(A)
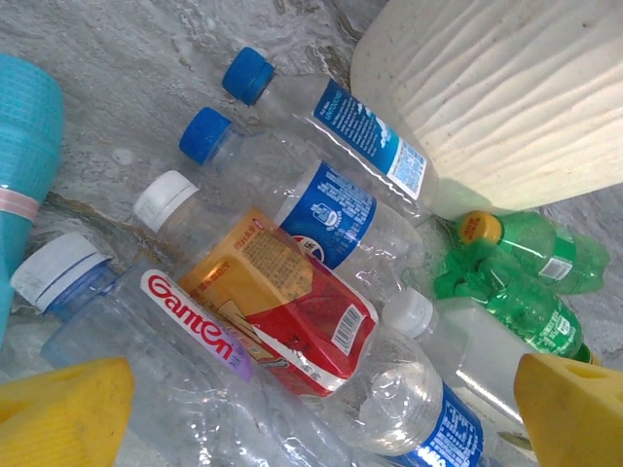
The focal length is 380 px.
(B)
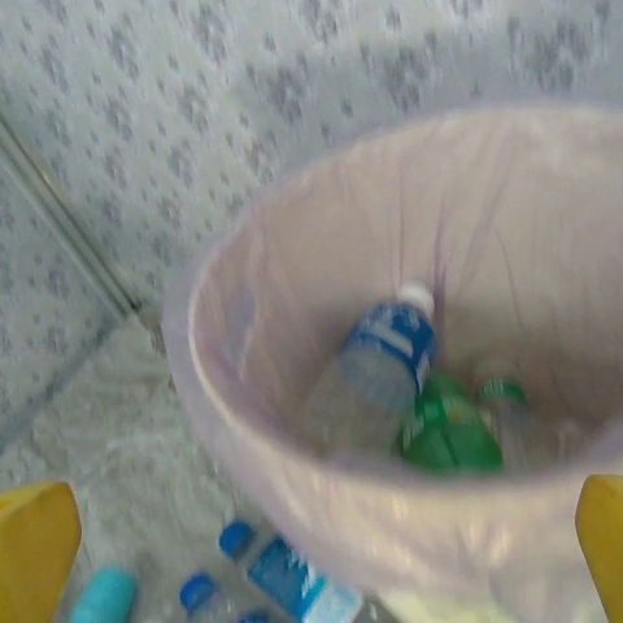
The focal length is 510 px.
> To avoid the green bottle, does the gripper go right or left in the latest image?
left
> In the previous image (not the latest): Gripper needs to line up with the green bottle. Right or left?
right
